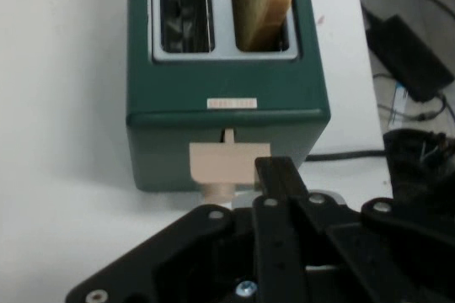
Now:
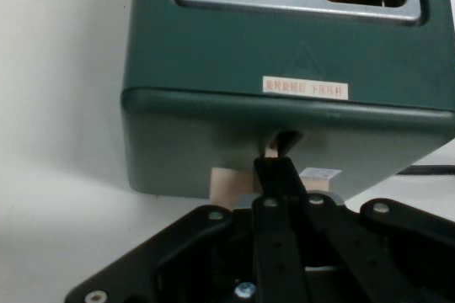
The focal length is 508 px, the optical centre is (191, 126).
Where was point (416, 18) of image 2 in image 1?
[295, 56]
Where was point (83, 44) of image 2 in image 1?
[93, 93]
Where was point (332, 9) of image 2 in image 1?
[245, 56]
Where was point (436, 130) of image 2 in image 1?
[313, 120]
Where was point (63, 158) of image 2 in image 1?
[86, 176]
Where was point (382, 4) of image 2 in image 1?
[280, 49]
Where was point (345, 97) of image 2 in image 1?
[255, 106]
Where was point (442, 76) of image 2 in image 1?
[312, 89]
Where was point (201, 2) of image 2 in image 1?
[168, 60]
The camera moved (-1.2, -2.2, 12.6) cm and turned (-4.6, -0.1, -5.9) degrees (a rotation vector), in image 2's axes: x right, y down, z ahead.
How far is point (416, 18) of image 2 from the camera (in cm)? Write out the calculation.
Match in image 1: (295, 56)
Lens distortion: small
Corrected for the turn = (295, 56) rotated by (4.6, 0.1, 5.9) degrees = (306, 25)
Disparity in x = 306 - 416 = -110 px
Pixels from centre = 306 - 191 = 115 px
Depth = (focal length · move right - pixels from centre · move ahead) / disparity = (508 · (-1.2) - 115 · 12.6) / (-110) = (-609.6 - 1449) / (-110) = -2058.6 / (-110) = 18.7 cm
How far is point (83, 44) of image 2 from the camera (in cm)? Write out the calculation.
Match in image 1: (93, 93)
Lens distortion: small
Corrected for the turn = (93, 93) rotated by (4.6, 0.1, 5.9) degrees = (99, 42)
Disparity in x = 99 - 83 = 16 px
Pixels from centre = 99 - 191 = -92 px
Depth = (focal length · move right - pixels from centre · move ahead) / disparity = (508 · (-1.2) - (-92) · 12.6) / 16 = (-609.6 - (-1159.2)) / 16 = 549.6 / 16 = 34.4 cm
